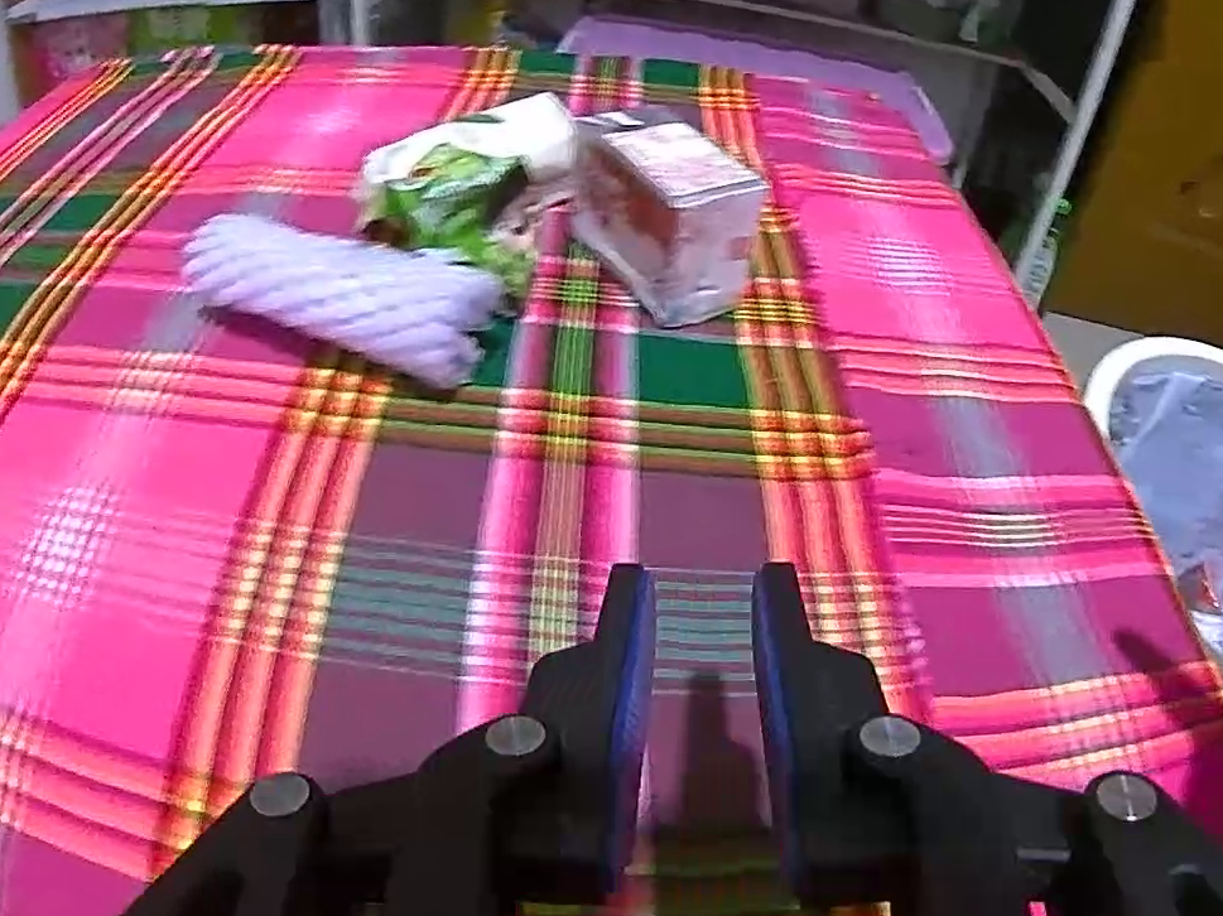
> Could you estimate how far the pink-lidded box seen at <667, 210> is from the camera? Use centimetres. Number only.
23.7
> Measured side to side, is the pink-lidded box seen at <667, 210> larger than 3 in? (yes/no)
No
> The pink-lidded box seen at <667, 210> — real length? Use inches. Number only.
3.3
